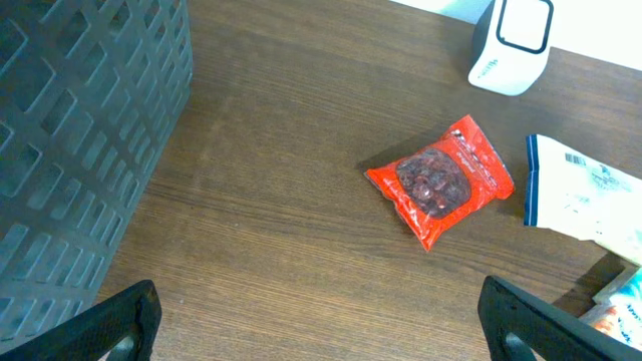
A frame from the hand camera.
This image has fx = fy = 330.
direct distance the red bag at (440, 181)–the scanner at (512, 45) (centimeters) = 23
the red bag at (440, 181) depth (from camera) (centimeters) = 38
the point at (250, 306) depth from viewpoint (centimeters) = 33
